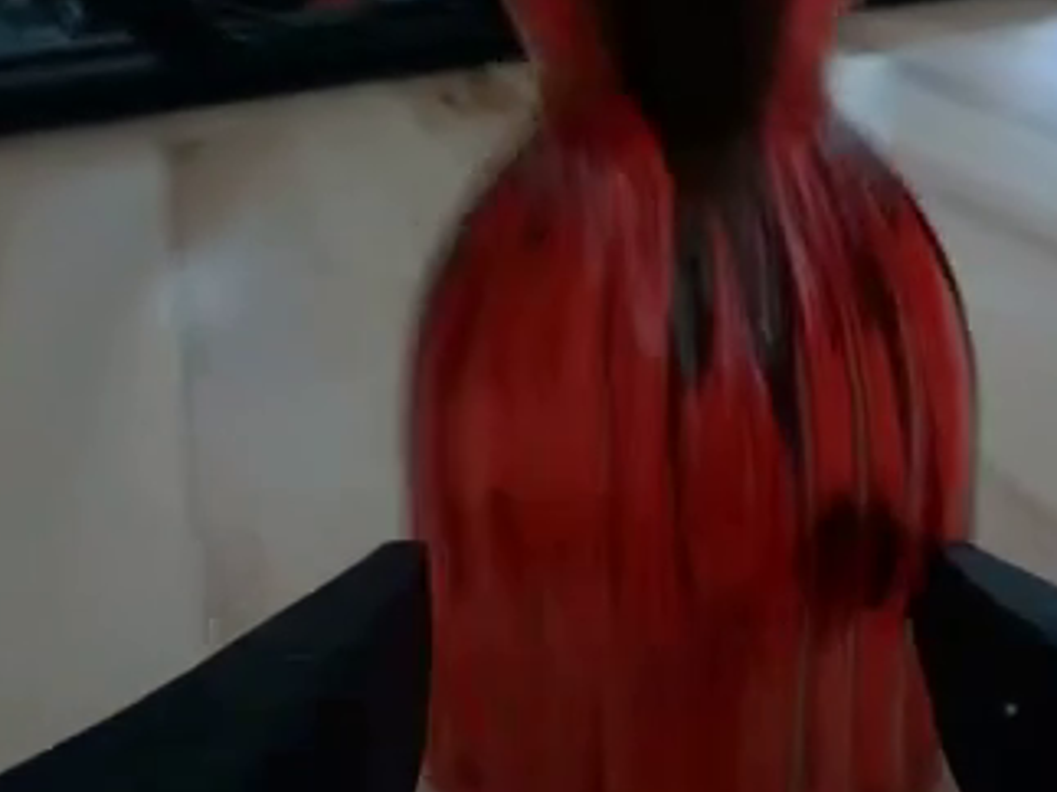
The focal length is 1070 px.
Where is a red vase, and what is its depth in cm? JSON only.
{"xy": [695, 394], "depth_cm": 9.3}
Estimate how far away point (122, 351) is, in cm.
26.3
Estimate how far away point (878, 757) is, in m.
0.11
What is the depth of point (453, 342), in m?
0.10
